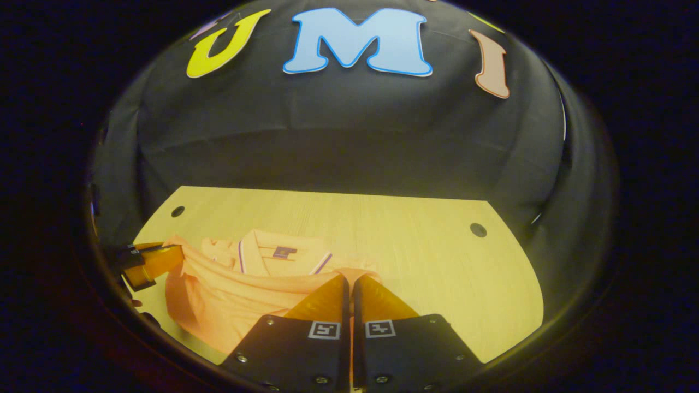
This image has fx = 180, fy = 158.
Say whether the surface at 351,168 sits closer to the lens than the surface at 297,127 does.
nope
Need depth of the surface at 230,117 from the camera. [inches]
12.9 inches
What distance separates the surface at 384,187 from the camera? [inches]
18.1 inches
